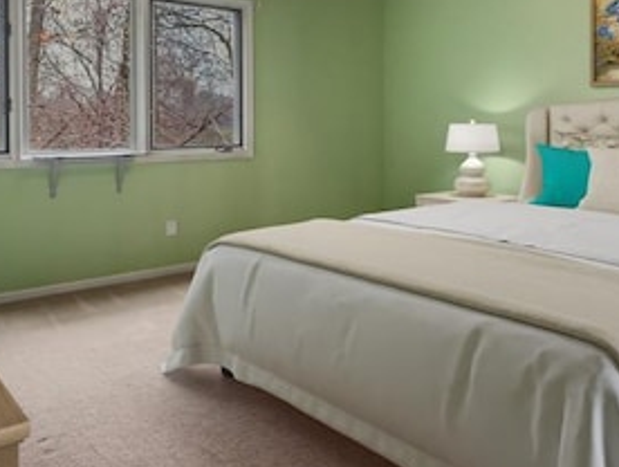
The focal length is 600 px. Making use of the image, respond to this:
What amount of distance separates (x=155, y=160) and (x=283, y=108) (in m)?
1.07

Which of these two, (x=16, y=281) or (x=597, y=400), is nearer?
(x=597, y=400)

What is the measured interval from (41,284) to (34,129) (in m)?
1.00

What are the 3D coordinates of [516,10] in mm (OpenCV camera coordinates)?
(1606, -1743, 4302)

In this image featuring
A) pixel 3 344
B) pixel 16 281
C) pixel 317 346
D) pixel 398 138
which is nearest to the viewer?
pixel 317 346

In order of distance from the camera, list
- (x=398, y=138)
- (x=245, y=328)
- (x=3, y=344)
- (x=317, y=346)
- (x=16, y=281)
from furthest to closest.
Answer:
(x=398, y=138), (x=16, y=281), (x=3, y=344), (x=245, y=328), (x=317, y=346)

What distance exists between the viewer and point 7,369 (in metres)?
3.42

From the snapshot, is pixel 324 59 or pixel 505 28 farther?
pixel 324 59

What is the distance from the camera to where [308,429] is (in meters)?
2.53

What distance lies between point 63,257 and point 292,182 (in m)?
1.70

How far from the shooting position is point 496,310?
5.60 ft

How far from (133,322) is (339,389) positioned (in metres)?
2.07

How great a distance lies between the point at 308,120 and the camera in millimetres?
5353

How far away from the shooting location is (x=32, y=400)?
3.07 meters

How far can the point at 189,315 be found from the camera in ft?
9.94

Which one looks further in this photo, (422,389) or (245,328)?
(245,328)

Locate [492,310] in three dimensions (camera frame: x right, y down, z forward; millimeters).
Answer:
(533, 221, 1719)

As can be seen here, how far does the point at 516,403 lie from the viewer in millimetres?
1565

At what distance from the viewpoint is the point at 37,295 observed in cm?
460

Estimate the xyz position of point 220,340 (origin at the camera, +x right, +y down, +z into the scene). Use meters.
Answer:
(-0.33, 0.43, 2.91)

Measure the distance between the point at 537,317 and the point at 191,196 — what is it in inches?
147

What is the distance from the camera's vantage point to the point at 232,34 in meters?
5.00

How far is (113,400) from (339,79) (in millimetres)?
3385
